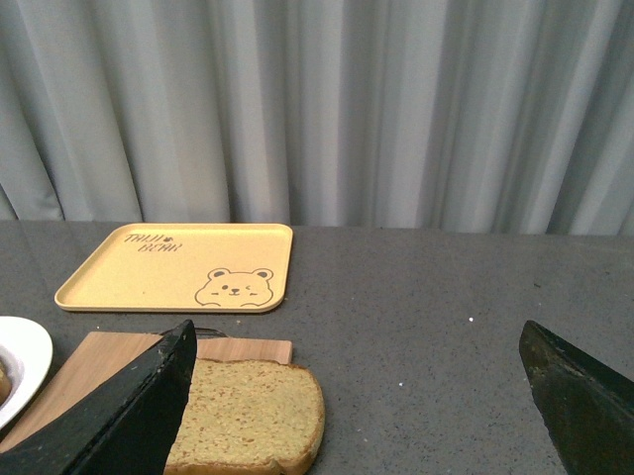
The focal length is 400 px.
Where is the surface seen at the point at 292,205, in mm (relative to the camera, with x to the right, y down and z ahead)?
(-47, -71, 759)

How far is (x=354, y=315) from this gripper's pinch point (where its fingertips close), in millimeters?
416

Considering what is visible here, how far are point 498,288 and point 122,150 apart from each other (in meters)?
0.640

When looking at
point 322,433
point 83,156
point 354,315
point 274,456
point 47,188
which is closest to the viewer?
point 274,456

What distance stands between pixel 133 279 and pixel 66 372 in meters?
0.188

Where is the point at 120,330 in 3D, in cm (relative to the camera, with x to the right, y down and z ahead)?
(-24.4, 10.9, 48.7)

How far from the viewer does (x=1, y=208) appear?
723 millimetres

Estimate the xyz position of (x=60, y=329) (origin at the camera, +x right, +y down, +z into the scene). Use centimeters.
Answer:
(-32.1, 10.9, 48.9)

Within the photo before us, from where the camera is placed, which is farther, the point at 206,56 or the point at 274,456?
the point at 206,56

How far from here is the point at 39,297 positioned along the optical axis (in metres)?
0.549

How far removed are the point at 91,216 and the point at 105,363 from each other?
0.393 meters

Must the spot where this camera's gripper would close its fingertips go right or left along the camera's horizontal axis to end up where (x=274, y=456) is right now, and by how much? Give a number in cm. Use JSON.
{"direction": "left", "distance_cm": 4.1}

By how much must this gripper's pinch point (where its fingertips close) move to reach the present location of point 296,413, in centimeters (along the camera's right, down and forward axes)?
(-2.6, 12.7, 24.3)

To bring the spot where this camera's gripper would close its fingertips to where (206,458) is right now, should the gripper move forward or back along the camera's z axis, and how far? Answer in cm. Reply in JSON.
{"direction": "forward", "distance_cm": 20.8}

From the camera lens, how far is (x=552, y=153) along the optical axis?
63.9cm

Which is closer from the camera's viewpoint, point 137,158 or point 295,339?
point 295,339

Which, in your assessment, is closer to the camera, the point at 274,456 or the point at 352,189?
the point at 274,456

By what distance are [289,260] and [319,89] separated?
0.907 feet

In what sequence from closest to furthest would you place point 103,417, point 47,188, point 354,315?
1. point 103,417
2. point 354,315
3. point 47,188

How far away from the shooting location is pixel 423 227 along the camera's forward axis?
72.7 cm

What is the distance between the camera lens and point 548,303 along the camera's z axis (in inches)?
20.80

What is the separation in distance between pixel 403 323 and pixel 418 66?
0.380 m

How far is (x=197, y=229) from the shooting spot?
704mm

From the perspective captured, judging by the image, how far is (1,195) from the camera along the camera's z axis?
2.331 feet

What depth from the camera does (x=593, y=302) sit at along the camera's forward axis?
1.735 feet

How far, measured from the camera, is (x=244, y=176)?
27.42 inches

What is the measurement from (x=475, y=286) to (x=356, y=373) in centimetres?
24.3
